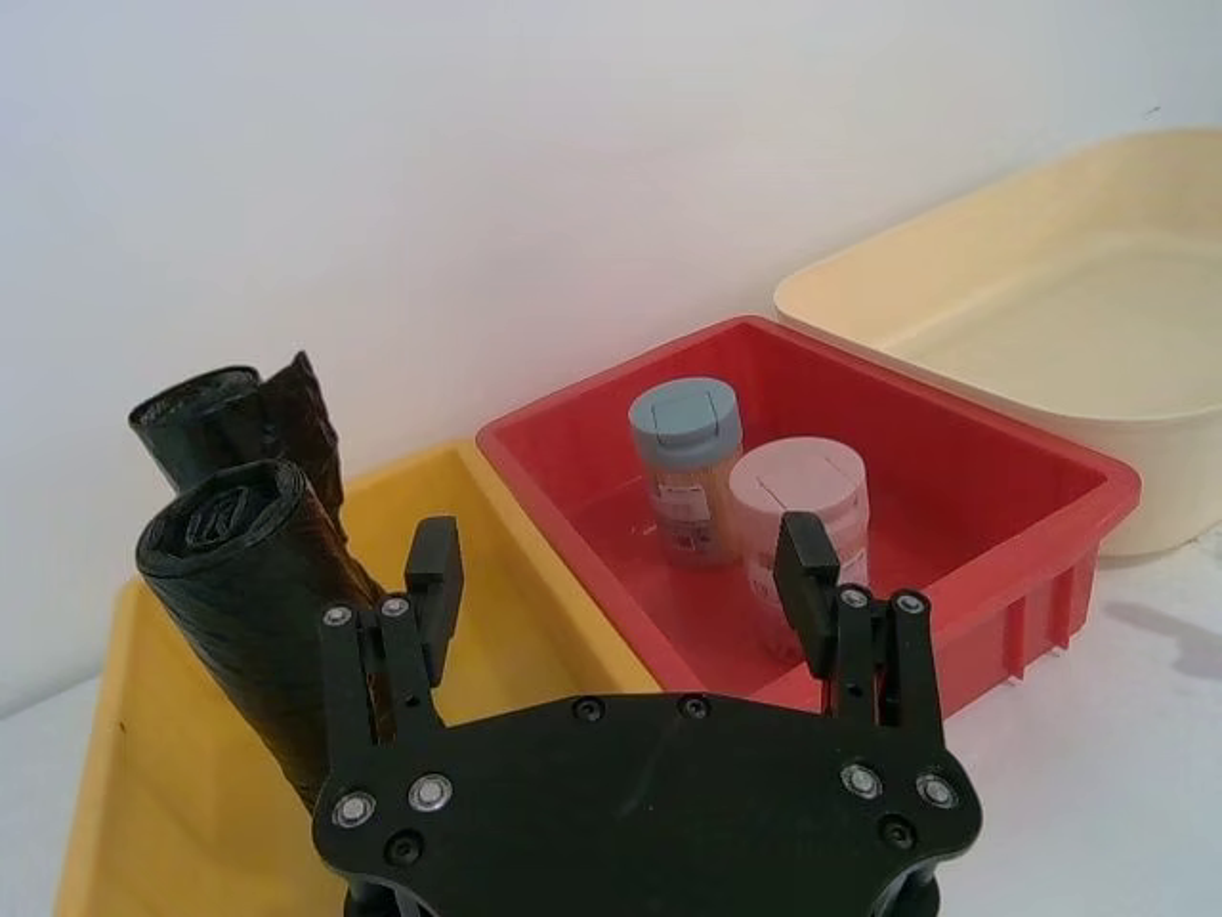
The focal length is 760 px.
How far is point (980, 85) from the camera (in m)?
0.542
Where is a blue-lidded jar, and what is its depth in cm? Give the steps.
Position in the image: (684, 421)
Endpoints: (677, 381), (713, 563)
Span in pixels = sqrt((713 - 677)**2 + (563 - 381)**2) = 186 px
True span ~ 8.8 cm
Distance = focal length * true span / span in pixels = 760 * 8.8 / 186 = 36.0 cm
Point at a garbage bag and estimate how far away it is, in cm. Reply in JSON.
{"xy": [243, 558], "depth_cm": 17.2}
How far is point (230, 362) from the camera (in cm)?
39.6
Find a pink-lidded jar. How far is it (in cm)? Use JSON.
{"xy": [804, 472], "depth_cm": 27.7}
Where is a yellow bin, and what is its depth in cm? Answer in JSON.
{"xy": [193, 830], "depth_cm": 28.6}
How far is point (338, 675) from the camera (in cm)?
13.5
